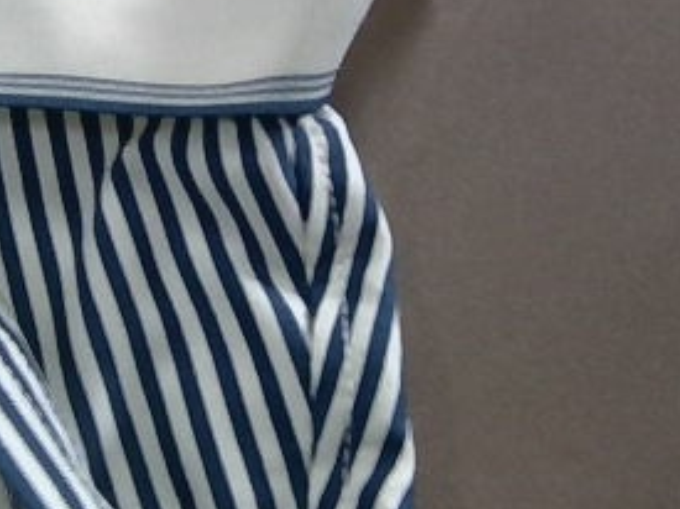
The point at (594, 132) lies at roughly 20.1 cm from the camera.
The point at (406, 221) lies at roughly 19.5 cm from the camera.
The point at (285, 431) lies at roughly 17.3 cm from the camera.
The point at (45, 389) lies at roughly 17.8 cm from the camera.
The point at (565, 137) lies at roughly 20.0 cm from the camera.
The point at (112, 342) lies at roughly 18.0 cm from the camera.
